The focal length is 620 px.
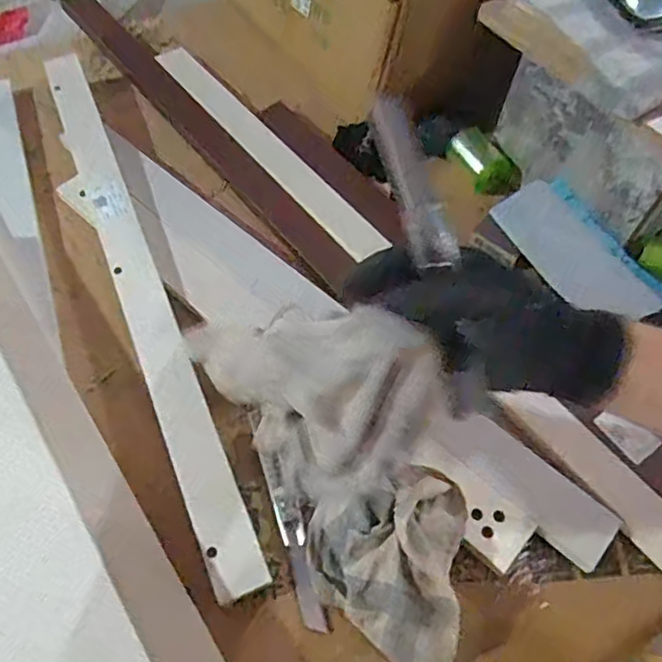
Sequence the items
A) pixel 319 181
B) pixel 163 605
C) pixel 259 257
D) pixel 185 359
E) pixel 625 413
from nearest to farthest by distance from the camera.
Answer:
1. pixel 625 413
2. pixel 163 605
3. pixel 185 359
4. pixel 259 257
5. pixel 319 181

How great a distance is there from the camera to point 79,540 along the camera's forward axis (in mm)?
501

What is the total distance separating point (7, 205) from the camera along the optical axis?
75.4cm

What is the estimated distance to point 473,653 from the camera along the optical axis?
0.547m

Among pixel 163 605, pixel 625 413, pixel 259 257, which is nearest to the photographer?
pixel 625 413

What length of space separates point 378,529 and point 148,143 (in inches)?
23.20

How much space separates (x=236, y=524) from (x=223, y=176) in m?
0.457

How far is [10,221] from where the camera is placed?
738mm

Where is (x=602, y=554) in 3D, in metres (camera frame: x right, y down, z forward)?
(0.257, 0.212, 0.585)

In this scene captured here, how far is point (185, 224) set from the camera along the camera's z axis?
756mm

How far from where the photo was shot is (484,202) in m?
0.834

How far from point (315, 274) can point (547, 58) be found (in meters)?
0.359

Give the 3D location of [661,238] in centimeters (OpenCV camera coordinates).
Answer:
(41.3, -11.5, 76.8)

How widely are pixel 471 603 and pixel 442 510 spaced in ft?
0.282

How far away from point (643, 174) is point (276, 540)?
0.565m

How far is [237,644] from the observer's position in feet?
1.747

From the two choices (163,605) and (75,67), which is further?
(75,67)

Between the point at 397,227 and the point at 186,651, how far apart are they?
526 millimetres

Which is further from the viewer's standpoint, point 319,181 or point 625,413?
point 319,181

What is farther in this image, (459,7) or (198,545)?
(459,7)

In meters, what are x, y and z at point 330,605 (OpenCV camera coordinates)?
(0.000, 0.245, 0.555)

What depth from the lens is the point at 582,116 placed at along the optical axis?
28.23 inches

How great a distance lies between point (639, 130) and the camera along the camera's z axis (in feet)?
2.111
